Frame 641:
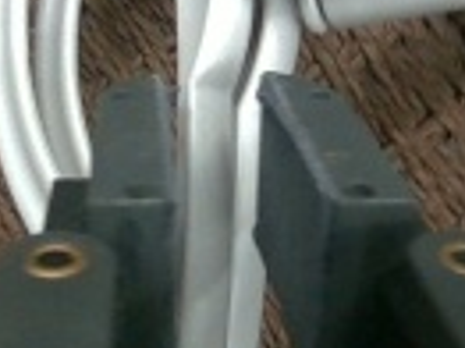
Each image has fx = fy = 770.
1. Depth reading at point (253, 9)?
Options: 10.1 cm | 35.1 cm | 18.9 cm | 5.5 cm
10.1 cm
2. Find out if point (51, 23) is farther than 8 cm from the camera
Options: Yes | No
Yes
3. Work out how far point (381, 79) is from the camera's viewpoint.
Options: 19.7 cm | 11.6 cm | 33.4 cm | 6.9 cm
19.7 cm
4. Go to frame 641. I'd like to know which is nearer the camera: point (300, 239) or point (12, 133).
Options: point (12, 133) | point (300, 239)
point (300, 239)
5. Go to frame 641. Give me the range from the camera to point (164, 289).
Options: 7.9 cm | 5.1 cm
7.9 cm
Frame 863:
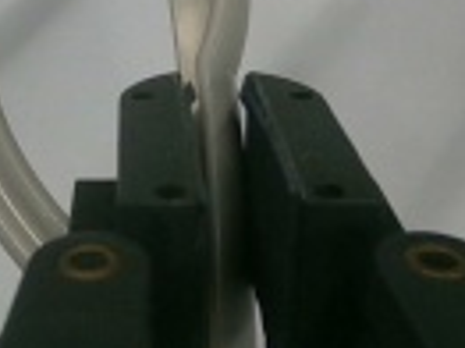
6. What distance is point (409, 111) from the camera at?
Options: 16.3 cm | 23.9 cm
23.9 cm
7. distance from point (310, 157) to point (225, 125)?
1.7 cm
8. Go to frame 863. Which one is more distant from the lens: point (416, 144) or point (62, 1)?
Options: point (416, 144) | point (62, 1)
point (416, 144)
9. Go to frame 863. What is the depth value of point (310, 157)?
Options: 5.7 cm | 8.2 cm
8.2 cm
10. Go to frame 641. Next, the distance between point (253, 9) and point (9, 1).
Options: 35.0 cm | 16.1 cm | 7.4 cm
7.4 cm
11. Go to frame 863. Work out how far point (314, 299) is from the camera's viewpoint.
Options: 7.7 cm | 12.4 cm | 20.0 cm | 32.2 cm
7.7 cm
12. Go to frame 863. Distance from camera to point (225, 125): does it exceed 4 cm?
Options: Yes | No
Yes
